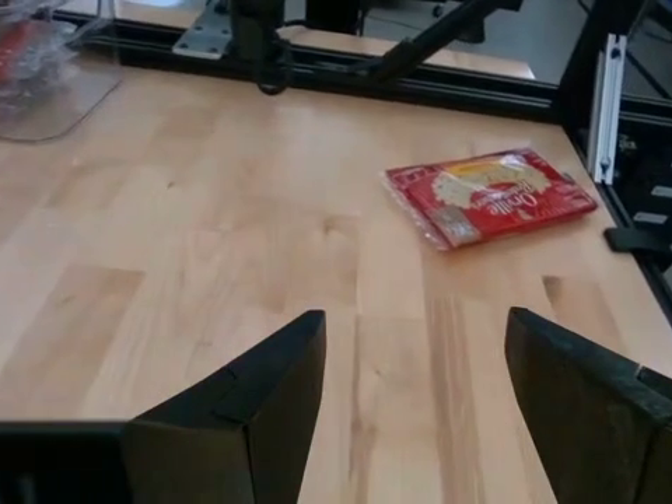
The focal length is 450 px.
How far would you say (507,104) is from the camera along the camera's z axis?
49.7 centimetres

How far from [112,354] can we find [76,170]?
182 mm

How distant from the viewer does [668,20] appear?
2965 millimetres

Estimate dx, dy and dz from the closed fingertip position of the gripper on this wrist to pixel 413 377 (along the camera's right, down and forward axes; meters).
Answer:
(0.026, 0.054, 0.156)

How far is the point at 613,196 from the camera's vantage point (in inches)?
16.31

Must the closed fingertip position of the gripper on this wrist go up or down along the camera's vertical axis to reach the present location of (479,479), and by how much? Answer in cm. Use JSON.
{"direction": "down", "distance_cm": 9.7}

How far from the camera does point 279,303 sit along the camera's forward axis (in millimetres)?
296

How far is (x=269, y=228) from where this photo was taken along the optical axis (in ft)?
1.13

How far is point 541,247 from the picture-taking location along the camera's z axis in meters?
0.35

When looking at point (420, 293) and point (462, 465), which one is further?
point (420, 293)

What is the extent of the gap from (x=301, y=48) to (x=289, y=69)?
0.183 feet

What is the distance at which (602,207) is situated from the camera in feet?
1.31

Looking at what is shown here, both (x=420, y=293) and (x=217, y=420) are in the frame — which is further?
(x=420, y=293)

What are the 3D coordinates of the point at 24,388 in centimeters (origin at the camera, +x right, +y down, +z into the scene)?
(-16.0, 7.1, 24.6)

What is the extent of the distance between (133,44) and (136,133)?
5.78 inches

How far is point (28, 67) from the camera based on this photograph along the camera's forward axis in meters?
0.40

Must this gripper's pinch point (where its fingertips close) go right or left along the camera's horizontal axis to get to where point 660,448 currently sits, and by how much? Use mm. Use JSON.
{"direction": "right", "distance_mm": 21}

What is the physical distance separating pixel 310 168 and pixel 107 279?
18.3 centimetres

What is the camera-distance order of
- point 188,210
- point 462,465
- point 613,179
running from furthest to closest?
point 613,179 → point 188,210 → point 462,465

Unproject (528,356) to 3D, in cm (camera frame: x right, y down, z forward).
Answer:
(3.9, 2.1, 8.8)

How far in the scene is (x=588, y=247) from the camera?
35.9 centimetres

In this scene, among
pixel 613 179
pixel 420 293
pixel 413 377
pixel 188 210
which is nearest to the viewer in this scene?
pixel 413 377

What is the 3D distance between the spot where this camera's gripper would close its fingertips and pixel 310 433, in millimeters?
34

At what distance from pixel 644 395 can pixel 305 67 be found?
0.50 meters

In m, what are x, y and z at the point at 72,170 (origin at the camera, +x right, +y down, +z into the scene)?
(-0.206, -0.064, 0.373)

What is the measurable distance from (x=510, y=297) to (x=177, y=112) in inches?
13.58
